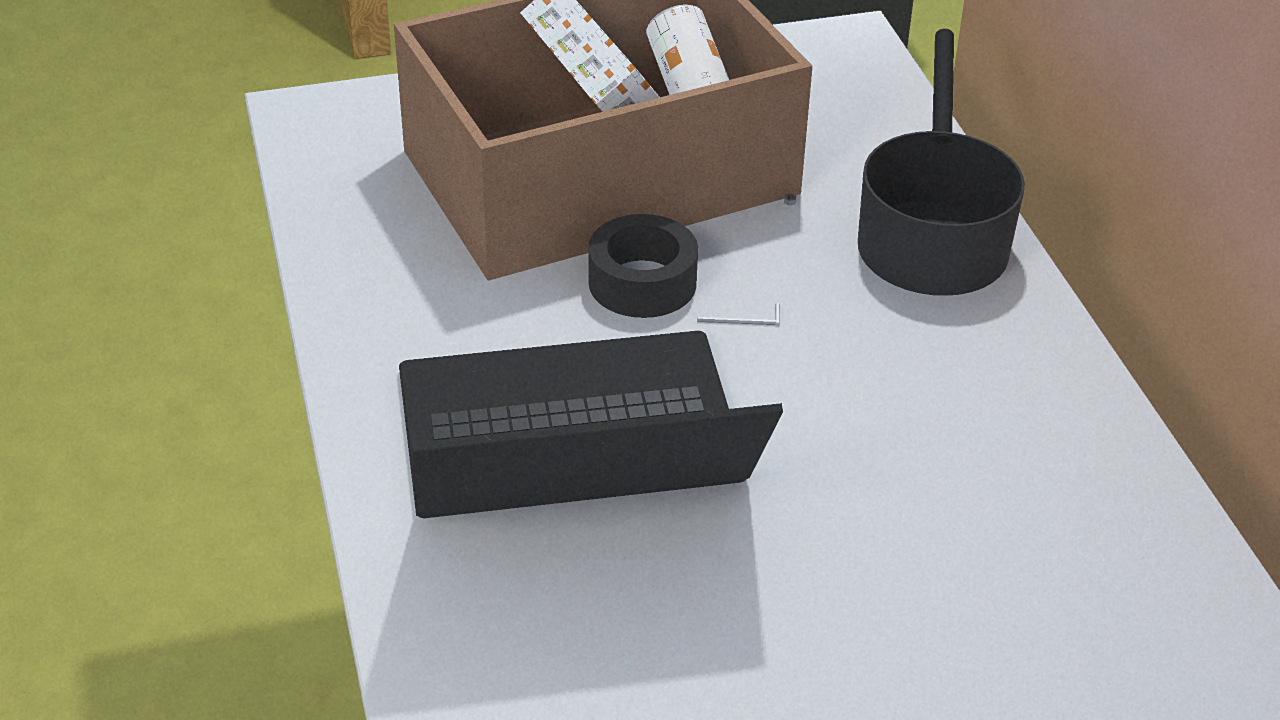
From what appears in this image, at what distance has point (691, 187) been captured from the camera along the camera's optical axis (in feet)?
6.665

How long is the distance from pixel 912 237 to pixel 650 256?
0.923 ft

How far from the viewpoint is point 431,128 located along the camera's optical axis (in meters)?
2.024

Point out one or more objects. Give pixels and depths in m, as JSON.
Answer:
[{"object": "hex key", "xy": [745, 321], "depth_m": 1.938}, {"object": "pot", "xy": [939, 193], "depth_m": 2.090}]

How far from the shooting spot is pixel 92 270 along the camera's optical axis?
3.251 meters

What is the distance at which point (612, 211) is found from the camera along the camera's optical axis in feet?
6.570

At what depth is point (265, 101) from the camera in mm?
2233

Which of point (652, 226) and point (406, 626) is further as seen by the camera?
point (652, 226)

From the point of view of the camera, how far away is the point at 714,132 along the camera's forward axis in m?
1.996

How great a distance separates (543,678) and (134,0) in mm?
2731

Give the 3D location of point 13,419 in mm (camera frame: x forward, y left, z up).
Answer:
(2968, 995, -94)

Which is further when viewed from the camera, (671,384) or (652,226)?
(652,226)

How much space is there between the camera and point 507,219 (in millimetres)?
1945

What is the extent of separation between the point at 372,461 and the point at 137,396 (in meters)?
1.352

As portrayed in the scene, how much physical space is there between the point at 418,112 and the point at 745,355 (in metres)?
0.467

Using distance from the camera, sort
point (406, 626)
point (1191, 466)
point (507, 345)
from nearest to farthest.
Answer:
point (406, 626) < point (1191, 466) < point (507, 345)

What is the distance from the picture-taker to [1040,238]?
7.674ft

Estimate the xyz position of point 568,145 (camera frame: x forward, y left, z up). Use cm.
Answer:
(192.0, 7.3, 22.0)
